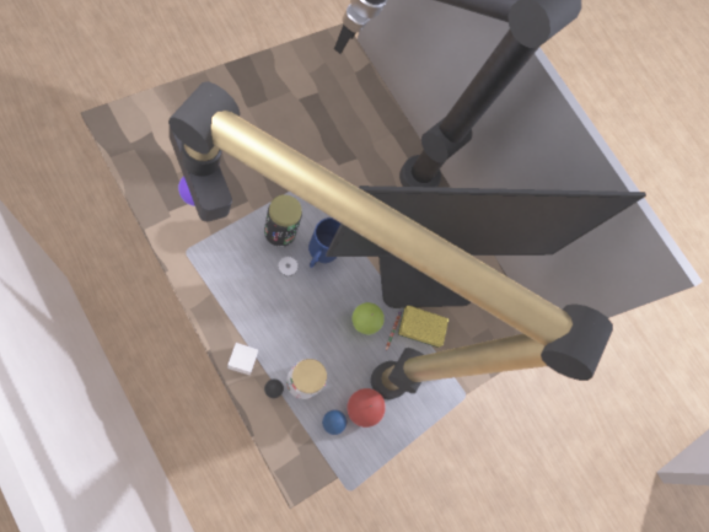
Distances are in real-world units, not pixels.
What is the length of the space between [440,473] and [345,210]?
1.712 m

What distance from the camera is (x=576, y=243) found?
4.103 feet

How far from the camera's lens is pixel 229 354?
3.998 feet

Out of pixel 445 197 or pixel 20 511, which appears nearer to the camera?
pixel 20 511

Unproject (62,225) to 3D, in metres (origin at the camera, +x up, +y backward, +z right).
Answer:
(0.147, -2.147, -1.064)

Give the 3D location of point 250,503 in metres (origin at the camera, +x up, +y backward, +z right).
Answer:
(-0.808, -1.988, -0.356)

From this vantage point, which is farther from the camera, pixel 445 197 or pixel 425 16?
pixel 425 16

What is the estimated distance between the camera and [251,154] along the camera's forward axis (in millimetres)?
712

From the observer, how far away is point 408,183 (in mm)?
1397

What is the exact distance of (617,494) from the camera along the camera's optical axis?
226.9cm

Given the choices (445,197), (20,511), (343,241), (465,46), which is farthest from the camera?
(465,46)

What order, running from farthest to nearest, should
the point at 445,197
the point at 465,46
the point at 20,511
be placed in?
the point at 465,46
the point at 445,197
the point at 20,511

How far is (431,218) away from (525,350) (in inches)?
14.28

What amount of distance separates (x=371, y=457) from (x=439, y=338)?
0.964ft

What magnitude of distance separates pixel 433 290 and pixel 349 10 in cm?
62.2

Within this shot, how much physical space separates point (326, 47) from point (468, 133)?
497 millimetres

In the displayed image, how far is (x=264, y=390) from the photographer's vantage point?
1186 millimetres

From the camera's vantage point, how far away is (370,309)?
1.246 meters

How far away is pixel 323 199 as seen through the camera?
69.9 cm

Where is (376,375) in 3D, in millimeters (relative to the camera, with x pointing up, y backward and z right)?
(-231, -1232, 47)

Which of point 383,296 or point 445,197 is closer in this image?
point 445,197

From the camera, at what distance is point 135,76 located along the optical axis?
2.392 m

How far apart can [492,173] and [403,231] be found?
78.9 centimetres
